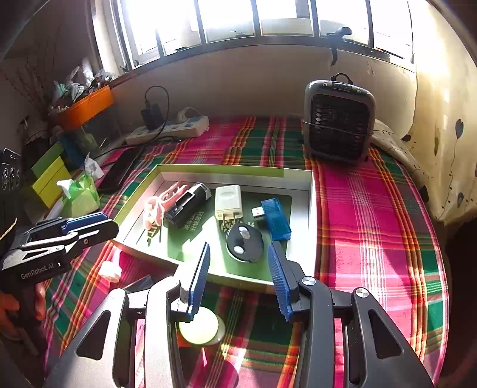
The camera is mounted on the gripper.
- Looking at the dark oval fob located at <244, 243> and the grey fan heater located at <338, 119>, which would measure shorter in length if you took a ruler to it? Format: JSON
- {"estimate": "dark oval fob"}
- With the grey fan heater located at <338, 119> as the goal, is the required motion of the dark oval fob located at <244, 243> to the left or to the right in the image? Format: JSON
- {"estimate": "right"}
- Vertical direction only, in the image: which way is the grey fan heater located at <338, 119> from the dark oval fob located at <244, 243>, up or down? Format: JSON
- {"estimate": "up"}
